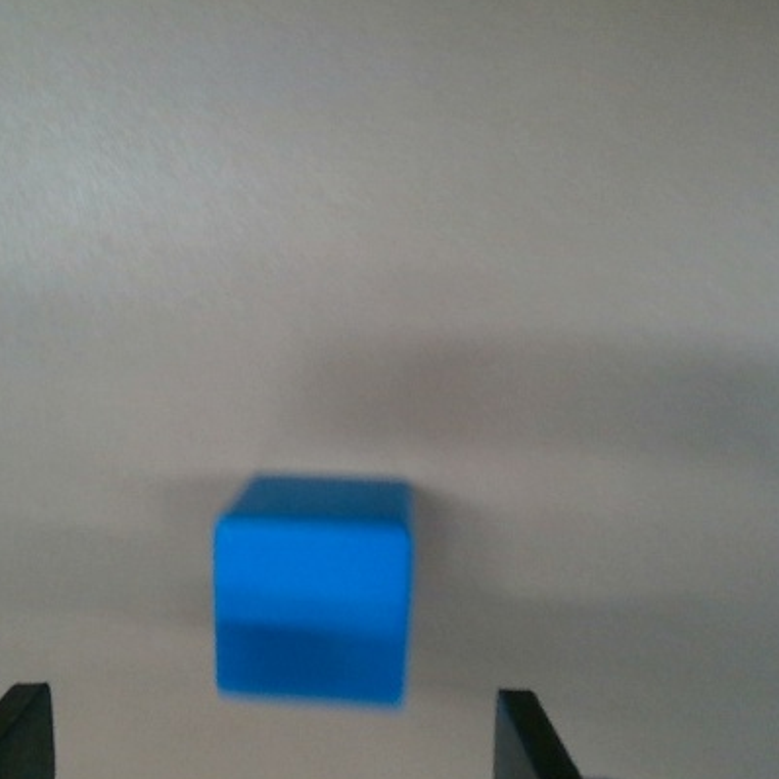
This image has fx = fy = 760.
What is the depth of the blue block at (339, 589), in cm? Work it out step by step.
True size ≈ 4.8 cm
Opposite edges: (216, 584), (410, 593)
Size in pixels = √((410 − 216)² + (593 − 584)²) = 194 px
Depth = focal length × true size ÷ size in pixels = 760 × 4.8 ÷ 194 = 18.8 cm
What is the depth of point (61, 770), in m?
0.26
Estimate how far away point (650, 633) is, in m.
0.23
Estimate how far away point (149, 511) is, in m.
0.24
